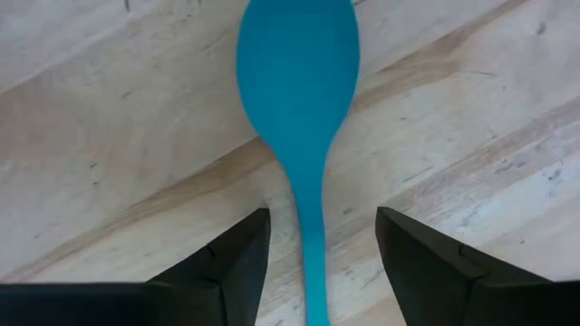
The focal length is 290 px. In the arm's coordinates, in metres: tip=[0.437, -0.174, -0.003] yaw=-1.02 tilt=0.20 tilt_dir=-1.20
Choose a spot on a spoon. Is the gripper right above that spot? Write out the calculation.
Spoon: at (301, 100)
Going straight down, the gripper lands at: (319, 217)
Error right in the picture ≈ -0.007 m
Error up in the picture ≈ 0.043 m
Picture right, in the arm's axes = (cos(yaw), sin(yaw)) = (cos(-1.02), sin(-1.02)) = (0.523, -0.852)
Picture up, in the arm's axes = (-sin(yaw), cos(yaw)) = (0.852, 0.523)
Move = error right × picture right + error up × picture up = -0.007 × (0.523, -0.852) + 0.043 × (0.852, 0.523) = (0.033, 0.028) m
Goal = tip + move = (0.437, -0.174) + (0.033, 0.028) = (0.470, -0.146) m
Length of the move = √(0.033² + 0.028²) = 0.043 m
Lined up (within 0.02 m)? 0.043 ≥ 0.02, so no
